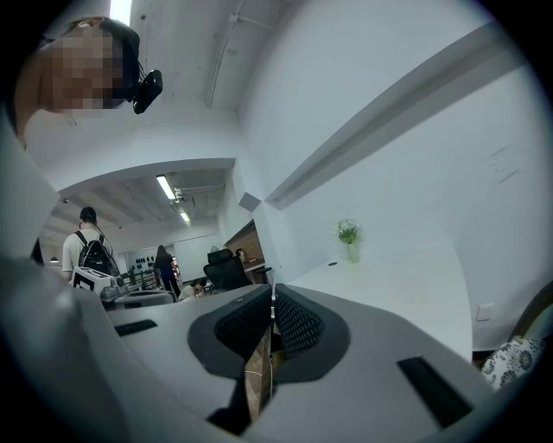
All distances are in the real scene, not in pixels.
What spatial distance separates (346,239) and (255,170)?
4.374 feet

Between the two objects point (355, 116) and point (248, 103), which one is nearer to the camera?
point (355, 116)

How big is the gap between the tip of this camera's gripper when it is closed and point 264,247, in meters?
1.646

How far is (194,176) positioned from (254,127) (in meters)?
2.981

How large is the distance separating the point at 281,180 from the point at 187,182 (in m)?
3.806

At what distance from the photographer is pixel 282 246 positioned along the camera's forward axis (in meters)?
1.477

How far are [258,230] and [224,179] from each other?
9.579 feet

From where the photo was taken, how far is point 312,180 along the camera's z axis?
3.452 ft

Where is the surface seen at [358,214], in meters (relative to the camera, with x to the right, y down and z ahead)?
(0.530, -0.039, 0.764)

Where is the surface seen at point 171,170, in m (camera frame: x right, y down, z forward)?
(-1.402, -0.673, 1.414)

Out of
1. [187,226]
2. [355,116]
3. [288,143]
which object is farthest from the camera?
[187,226]

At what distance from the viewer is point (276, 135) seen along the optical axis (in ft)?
3.496

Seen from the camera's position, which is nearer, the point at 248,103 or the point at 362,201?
the point at 362,201

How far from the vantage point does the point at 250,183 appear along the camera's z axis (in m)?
1.520

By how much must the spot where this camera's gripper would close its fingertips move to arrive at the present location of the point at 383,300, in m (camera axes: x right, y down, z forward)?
(0.373, 0.222, 0.223)

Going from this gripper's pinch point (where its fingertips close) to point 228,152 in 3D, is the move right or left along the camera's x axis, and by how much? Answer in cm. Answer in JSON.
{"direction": "left", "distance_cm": 63.6}

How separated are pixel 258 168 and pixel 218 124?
3.529 feet

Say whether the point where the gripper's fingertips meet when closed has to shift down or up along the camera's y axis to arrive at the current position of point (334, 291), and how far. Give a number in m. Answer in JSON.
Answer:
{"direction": "down", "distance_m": 0.273}

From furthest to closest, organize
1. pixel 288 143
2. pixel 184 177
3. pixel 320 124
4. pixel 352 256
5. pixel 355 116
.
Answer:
pixel 184 177 > pixel 288 143 > pixel 352 256 > pixel 320 124 > pixel 355 116

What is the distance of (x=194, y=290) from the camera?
7.880 feet

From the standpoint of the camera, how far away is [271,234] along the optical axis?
4.837ft

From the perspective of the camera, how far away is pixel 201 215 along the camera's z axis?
5.878m

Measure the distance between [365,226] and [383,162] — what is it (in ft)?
1.298

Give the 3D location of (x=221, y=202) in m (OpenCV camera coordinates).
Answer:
(-2.090, -0.697, 4.774)

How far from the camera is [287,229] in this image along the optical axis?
152.5cm

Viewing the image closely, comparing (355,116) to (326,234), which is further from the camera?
(326,234)

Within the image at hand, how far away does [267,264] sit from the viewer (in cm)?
174.5
